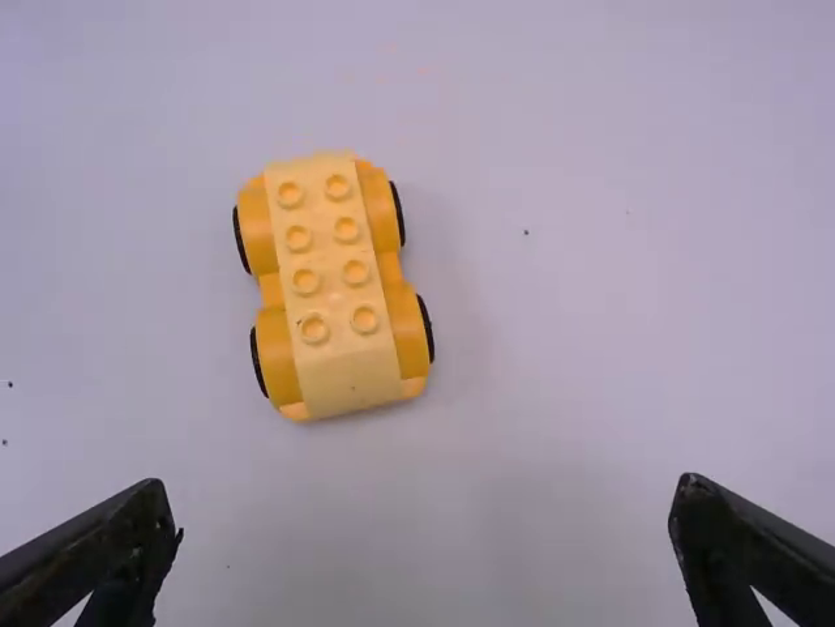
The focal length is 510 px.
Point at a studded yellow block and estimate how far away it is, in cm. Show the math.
Pixel: (341, 338)
Endpoints: (304, 158), (355, 409)
Span in pixels = sqrt((355 - 304)^2 + (409 - 158)^2) = 256 px
True span ≈ 8.6 cm
Distance from the camera = focal length * true span / span in pixels = 510 * 8.6 / 256 = 17.1 cm
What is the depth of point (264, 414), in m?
0.19
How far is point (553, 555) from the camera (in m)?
0.18
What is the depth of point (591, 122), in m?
0.23
